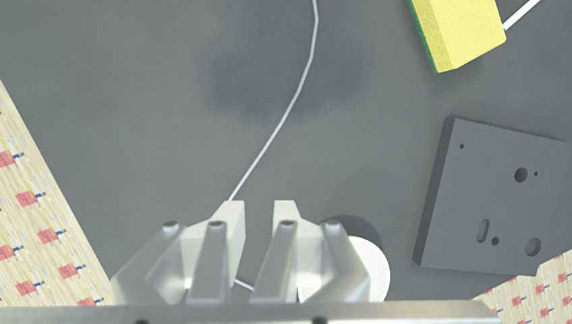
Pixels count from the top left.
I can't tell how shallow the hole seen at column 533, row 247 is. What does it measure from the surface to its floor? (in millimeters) 6 millimetres
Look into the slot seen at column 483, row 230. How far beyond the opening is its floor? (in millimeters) 5 millimetres
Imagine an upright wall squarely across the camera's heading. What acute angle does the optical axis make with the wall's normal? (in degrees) 77°
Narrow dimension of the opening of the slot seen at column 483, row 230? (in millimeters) 15 millimetres
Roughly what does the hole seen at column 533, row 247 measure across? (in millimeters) 25 millimetres
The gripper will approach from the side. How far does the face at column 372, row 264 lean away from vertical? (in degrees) 32°
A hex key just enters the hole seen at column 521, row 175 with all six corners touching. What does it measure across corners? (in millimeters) 19 millimetres
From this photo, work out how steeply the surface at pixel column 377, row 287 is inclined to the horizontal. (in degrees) 69°
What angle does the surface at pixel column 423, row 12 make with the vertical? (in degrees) 0°
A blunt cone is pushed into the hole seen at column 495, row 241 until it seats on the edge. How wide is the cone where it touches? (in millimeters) 12 millimetres
